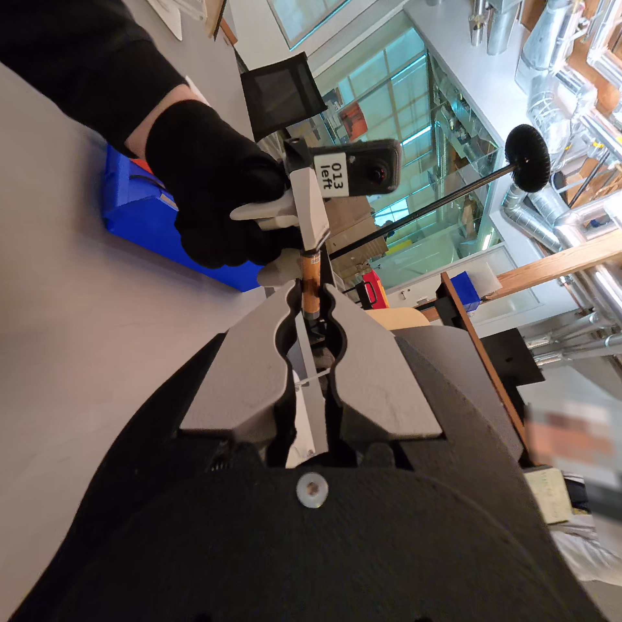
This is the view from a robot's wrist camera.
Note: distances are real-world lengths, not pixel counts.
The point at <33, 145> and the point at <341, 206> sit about 3.56 meters from each other.
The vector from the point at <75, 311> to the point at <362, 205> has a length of 3.55 meters.
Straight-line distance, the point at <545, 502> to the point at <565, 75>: 3.29 meters.
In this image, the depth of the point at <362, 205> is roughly 3.42 meters.
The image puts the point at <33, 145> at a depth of 0.30 meters.
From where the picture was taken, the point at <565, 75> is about 2.25 meters away.
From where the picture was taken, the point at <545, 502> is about 1.20 meters away.
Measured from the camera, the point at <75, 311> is 0.28 meters away.
